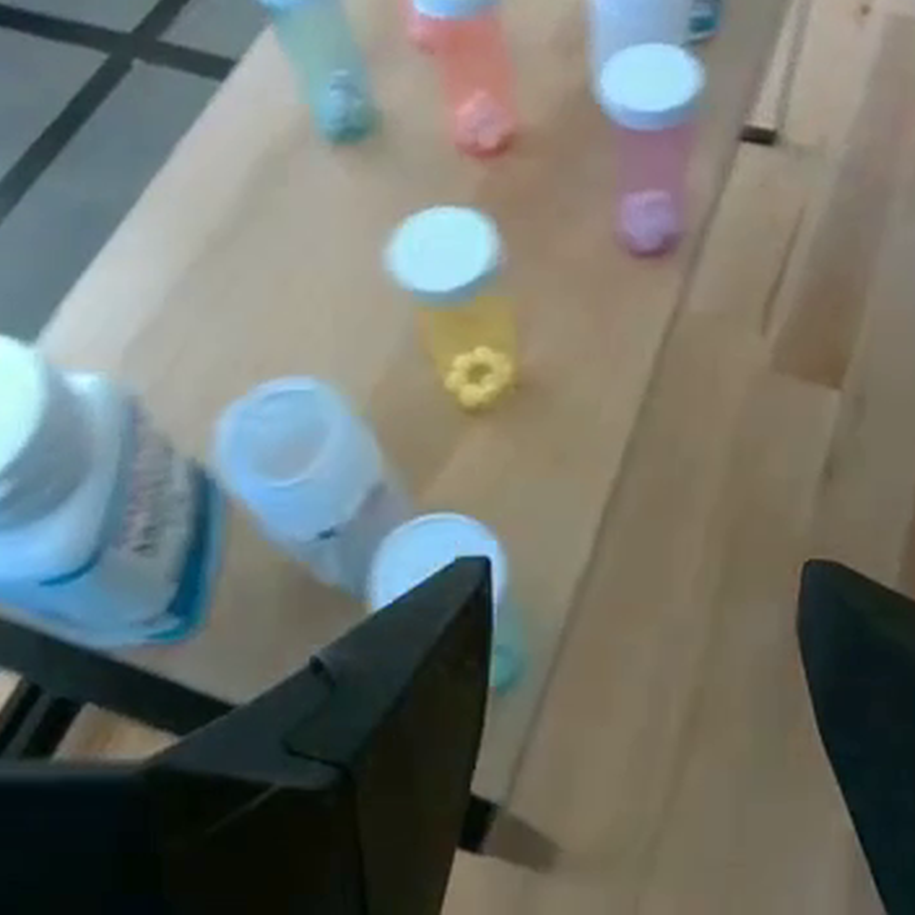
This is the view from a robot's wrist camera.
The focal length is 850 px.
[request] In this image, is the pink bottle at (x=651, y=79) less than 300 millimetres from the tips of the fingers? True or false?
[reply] True.
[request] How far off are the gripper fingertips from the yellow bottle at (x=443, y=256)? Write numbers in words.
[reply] One hundred twenty-one millimetres.
